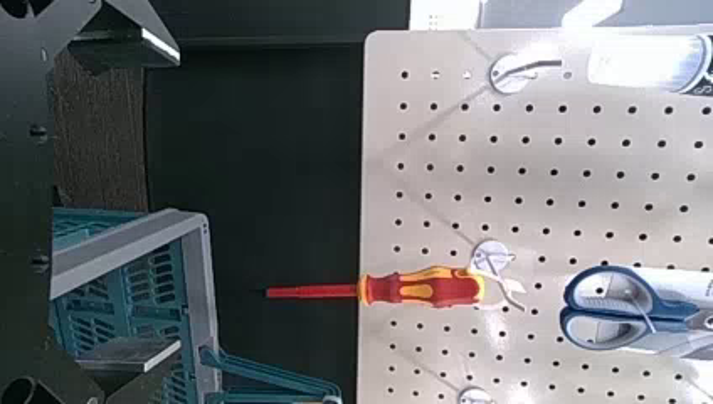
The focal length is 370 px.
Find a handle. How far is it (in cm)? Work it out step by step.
Location: (441, 287)
Endpoints: (359, 287), (483, 287)
Apparent size = 483 - 359 = 124 px
Real size: about 9.7 cm
Depth = focal length * real size / apparent size = 370 * 9.7 / 124 = 28.9 cm
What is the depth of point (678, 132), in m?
0.317
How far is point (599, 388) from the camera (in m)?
0.380
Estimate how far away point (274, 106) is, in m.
0.391
